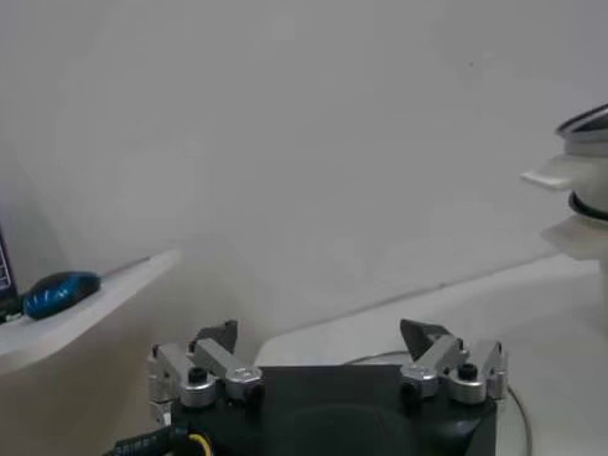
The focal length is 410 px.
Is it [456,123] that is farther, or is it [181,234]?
[181,234]

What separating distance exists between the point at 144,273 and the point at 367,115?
1.301 ft

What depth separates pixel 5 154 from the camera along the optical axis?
698 mm

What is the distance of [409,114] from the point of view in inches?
24.61

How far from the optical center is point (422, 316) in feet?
1.954

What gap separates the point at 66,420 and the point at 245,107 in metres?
0.706

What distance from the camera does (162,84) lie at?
2.133ft

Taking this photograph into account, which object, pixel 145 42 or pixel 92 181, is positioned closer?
pixel 145 42

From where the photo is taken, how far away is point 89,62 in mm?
654

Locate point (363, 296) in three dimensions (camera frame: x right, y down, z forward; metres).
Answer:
(0.100, 0.116, 0.689)

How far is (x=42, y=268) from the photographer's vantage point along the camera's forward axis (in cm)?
73.2

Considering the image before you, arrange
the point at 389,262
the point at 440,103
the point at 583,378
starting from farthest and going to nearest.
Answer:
the point at 389,262, the point at 440,103, the point at 583,378

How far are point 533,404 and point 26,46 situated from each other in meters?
0.858

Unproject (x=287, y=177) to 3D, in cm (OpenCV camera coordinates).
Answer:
(-2.6, -8.1, 66.1)

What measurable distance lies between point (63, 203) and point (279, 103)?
1.372 feet

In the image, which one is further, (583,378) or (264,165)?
(264,165)

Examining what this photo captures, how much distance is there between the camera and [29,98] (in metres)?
0.675

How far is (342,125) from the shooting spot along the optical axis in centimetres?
63.7

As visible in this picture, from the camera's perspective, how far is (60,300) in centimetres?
42.2

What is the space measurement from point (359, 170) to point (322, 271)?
0.179 metres

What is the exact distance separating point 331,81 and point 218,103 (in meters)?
0.181

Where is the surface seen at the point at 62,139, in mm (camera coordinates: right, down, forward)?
(-412, -151, 684)

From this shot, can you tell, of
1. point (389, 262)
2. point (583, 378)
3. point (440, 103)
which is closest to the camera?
point (583, 378)
